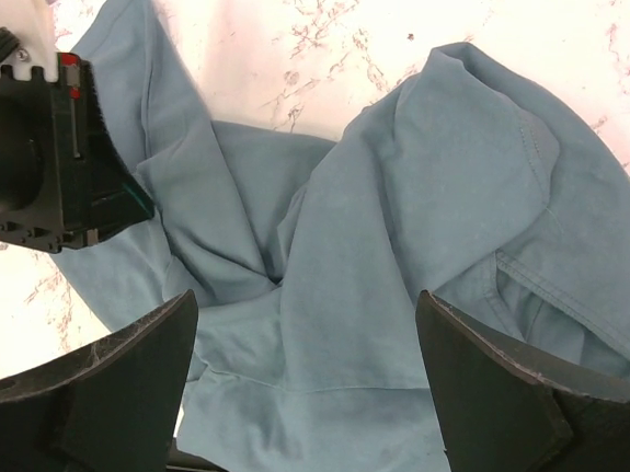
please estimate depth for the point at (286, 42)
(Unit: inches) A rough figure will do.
around 14 inches
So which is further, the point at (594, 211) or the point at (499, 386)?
the point at (594, 211)
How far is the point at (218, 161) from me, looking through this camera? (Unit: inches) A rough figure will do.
around 12 inches
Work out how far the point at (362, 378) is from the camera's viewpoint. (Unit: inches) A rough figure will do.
around 10 inches
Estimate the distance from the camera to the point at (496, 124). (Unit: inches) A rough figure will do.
around 10 inches
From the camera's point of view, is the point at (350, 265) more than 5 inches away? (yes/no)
yes
